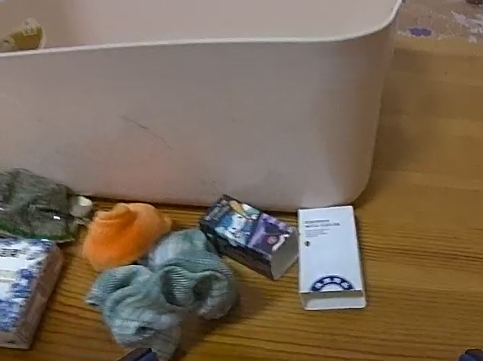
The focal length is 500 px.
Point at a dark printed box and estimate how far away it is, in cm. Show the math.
Location: (247, 233)
Edge pixels: (205, 214), (296, 259)
Size in the image = √((296 - 205)² + (259 - 214)²) = 102 px
Real size ≈ 5.5 cm
Depth = focal length × real size / size in the image = 500 × 5.5 / 102 = 27.0 cm
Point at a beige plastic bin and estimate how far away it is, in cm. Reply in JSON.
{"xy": [183, 89], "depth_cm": 22.6}
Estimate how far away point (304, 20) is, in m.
0.39
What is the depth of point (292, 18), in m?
0.39
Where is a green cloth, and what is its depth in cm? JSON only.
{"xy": [163, 292], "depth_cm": 20.6}
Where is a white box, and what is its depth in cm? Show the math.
Location: (331, 257)
Edge pixels: (298, 261), (360, 256)
Size in the image = √((360 - 298)² + (261 - 256)²) = 62 px
Real size ≈ 3.2 cm
Depth = focal length × real size / size in the image = 500 × 3.2 / 62 = 25.8 cm
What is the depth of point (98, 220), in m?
0.24
